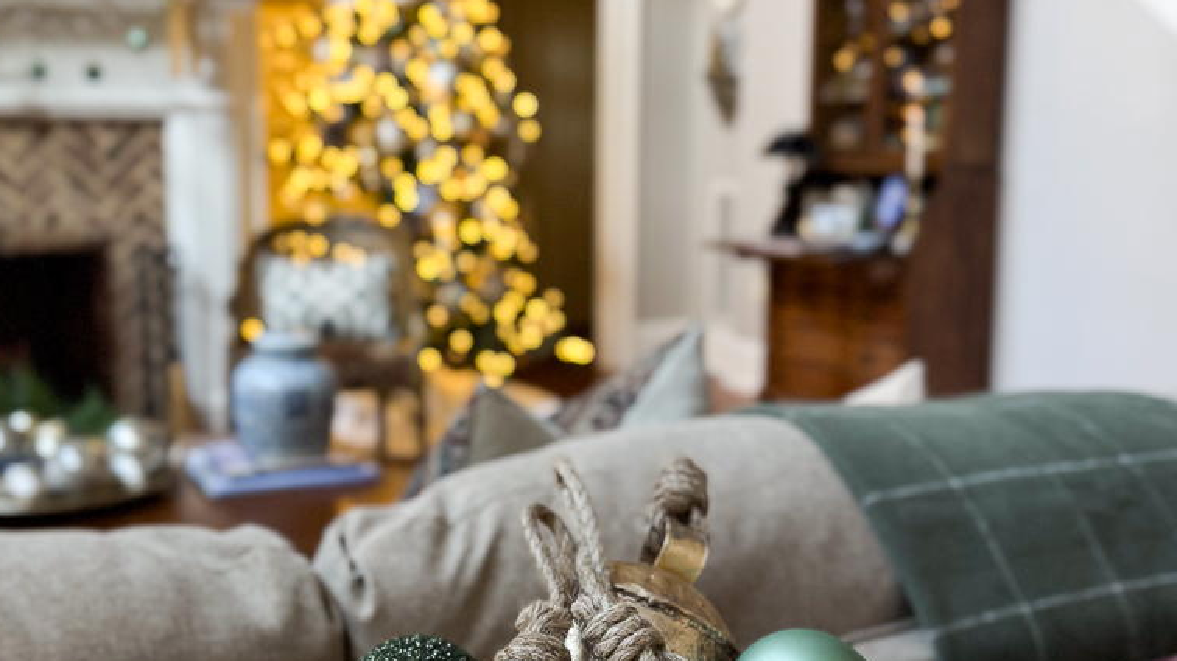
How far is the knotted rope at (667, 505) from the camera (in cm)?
65.0
